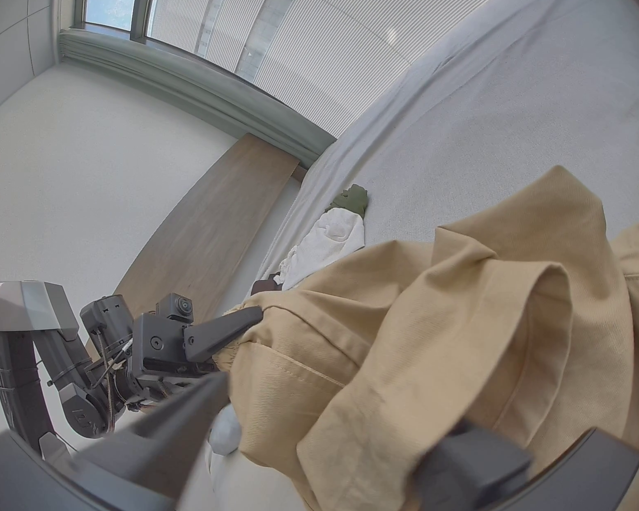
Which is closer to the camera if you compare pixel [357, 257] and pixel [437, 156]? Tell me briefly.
Checking pixel [357, 257] against pixel [437, 156], the one with less depth is pixel [357, 257].

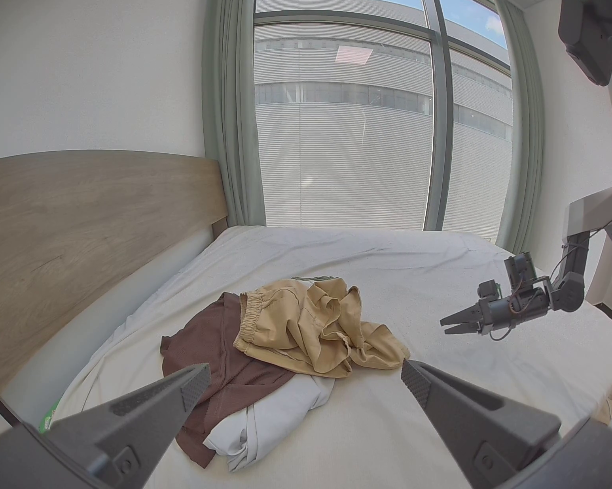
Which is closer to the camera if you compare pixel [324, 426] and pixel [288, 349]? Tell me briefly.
Checking pixel [324, 426] against pixel [288, 349], the one with less depth is pixel [324, 426].

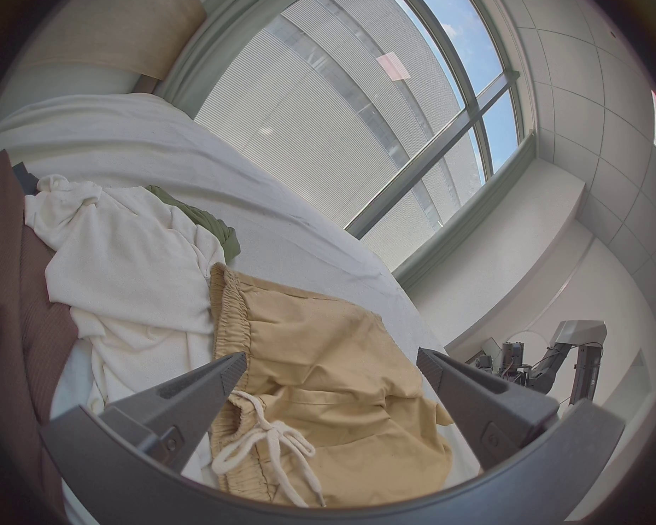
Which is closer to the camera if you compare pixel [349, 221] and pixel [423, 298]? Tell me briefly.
Checking pixel [349, 221] against pixel [423, 298], the one with less depth is pixel [349, 221].

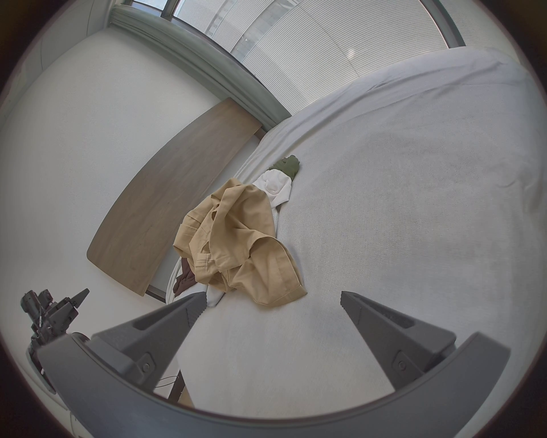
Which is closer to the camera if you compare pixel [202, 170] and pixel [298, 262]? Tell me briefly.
Checking pixel [202, 170] against pixel [298, 262], the one with less depth is pixel [298, 262].

